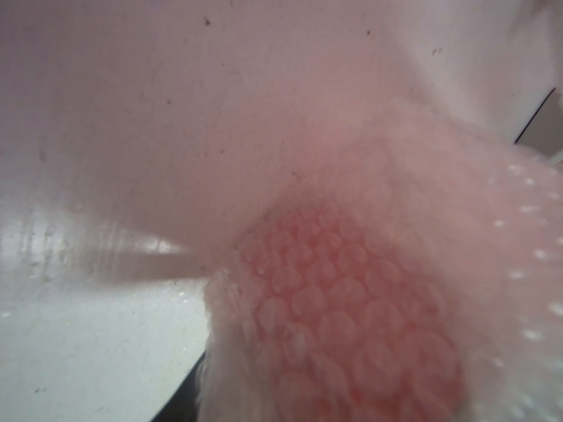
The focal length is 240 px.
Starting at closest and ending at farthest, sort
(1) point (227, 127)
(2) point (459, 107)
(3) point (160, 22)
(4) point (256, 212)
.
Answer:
(3) point (160, 22) < (1) point (227, 127) < (4) point (256, 212) < (2) point (459, 107)

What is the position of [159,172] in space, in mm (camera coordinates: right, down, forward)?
(-41, -12, 80)

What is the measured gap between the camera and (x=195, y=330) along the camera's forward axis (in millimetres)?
120

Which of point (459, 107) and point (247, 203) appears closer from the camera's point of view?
point (247, 203)

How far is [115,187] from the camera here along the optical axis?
7.6cm

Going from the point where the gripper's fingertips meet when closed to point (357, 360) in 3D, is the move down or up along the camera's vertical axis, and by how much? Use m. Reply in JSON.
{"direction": "up", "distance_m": 0.018}

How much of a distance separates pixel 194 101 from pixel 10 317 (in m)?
0.087

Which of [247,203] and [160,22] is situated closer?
[160,22]

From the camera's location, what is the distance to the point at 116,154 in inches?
2.84

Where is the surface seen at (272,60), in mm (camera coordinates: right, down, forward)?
(-3, -50, 83)

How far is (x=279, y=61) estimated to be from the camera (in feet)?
0.275

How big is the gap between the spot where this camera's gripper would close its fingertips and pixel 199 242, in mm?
52

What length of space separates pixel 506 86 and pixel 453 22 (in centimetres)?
10.2

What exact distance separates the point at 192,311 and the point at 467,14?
203 mm

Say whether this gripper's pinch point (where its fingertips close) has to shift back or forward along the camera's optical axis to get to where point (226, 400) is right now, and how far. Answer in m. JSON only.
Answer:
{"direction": "back", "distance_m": 0.037}

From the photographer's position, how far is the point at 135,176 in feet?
0.253

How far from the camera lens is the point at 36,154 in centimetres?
6.3

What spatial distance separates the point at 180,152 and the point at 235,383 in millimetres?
67

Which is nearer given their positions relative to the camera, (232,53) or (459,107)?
(232,53)

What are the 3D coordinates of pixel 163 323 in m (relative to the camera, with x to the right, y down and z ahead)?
(-0.053, 0.047, 0.108)

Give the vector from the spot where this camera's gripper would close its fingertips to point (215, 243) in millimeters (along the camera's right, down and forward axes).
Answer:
(-30, -36, 8)

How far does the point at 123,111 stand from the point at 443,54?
0.156 m

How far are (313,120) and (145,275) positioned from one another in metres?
0.091

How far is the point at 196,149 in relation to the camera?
0.083 m

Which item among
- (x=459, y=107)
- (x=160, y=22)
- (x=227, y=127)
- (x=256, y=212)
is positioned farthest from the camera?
(x=459, y=107)

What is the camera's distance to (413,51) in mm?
114

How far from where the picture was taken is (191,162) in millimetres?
84
